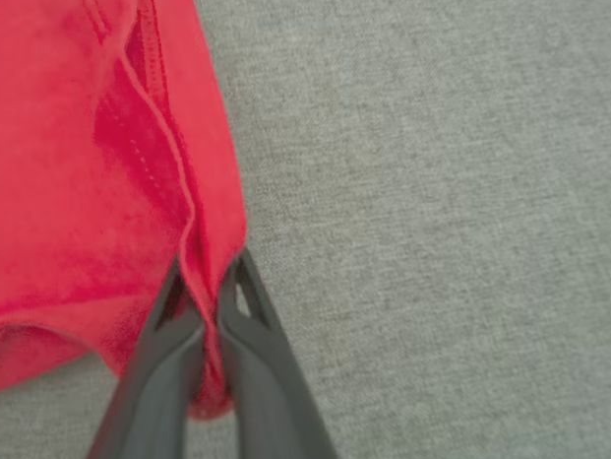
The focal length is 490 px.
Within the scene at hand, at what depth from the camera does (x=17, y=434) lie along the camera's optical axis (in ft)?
0.351

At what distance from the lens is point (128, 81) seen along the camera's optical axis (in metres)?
0.139

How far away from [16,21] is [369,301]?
143 millimetres

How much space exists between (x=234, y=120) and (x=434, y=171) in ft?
0.197

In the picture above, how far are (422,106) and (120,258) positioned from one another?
10.2 cm

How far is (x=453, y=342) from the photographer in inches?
5.43

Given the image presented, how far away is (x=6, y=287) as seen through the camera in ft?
0.388

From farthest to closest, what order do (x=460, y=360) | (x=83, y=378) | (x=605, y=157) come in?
1. (x=605, y=157)
2. (x=460, y=360)
3. (x=83, y=378)

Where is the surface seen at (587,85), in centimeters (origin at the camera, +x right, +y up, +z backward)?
(8.9, 4.6, -17.6)

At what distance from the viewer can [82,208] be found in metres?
0.129

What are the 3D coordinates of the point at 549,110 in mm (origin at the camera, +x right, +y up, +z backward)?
(74, 37, -169)

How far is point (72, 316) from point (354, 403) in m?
0.074

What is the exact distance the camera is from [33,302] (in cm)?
12.0

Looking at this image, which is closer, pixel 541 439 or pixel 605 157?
pixel 541 439

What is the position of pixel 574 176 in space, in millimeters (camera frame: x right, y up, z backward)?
(77, 16, -163)

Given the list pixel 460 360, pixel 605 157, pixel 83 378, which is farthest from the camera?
pixel 605 157

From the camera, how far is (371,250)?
0.141 meters

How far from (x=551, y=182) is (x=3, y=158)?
16.2 centimetres

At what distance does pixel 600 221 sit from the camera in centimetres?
16.0

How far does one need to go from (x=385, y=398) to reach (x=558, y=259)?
64mm

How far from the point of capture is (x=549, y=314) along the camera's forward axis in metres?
0.146

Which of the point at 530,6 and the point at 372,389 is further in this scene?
the point at 530,6
